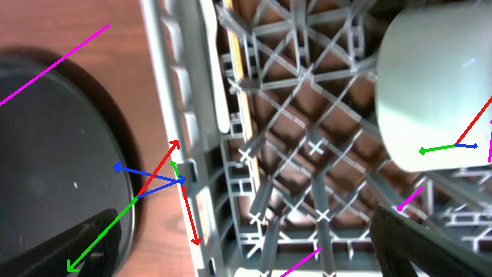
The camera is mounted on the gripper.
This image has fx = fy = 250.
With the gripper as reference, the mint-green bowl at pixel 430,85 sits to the right.
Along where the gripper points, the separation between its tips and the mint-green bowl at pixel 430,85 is 3 in.
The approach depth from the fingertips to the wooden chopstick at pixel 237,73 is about 7 in.
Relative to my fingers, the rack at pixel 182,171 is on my left.
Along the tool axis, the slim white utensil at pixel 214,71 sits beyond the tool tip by 8 in.
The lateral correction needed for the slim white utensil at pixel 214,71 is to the left.
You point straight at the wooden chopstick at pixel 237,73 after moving 0 in to the left and 1 in up.
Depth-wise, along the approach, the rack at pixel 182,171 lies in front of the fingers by 4 in.
